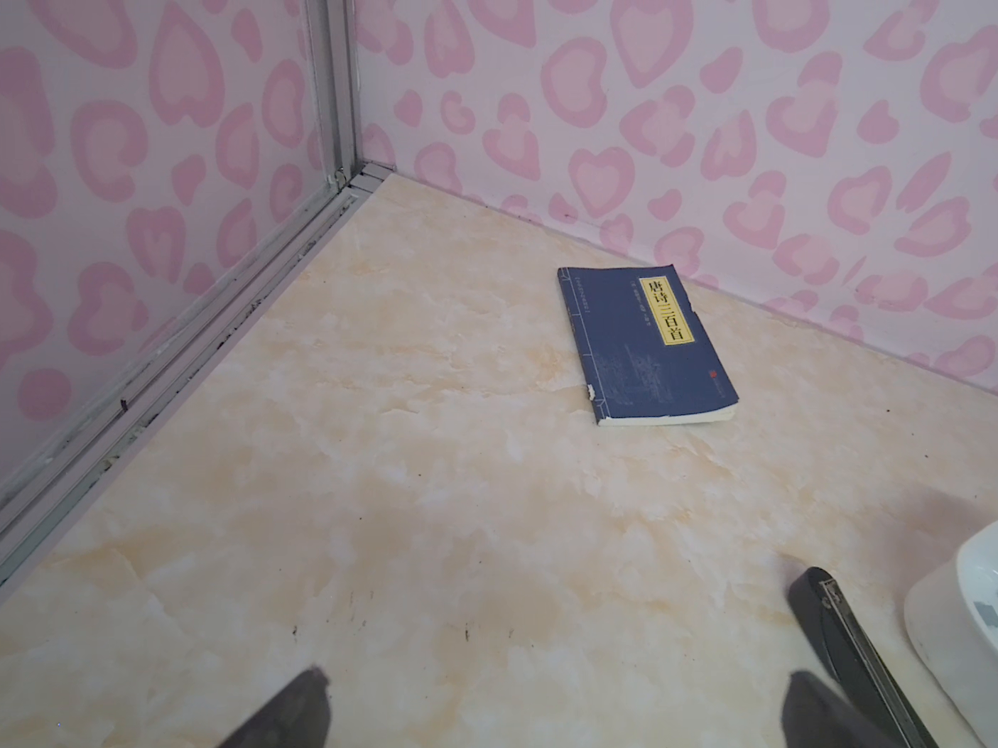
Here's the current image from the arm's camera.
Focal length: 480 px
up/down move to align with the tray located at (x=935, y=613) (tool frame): down 16.7 cm
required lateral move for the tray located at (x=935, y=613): right
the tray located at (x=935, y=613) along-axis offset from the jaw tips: 17.4 cm
